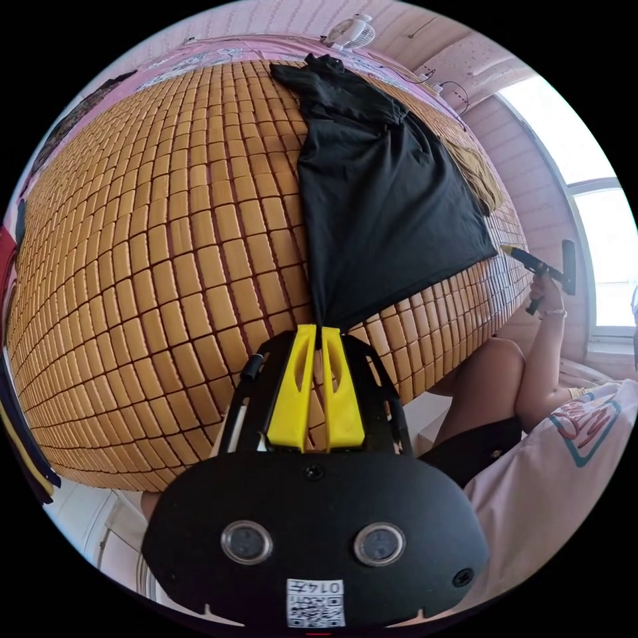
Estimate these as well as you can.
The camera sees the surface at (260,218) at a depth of 0.172 m.
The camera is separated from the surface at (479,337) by 0.300 m.
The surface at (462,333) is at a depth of 0.273 m.
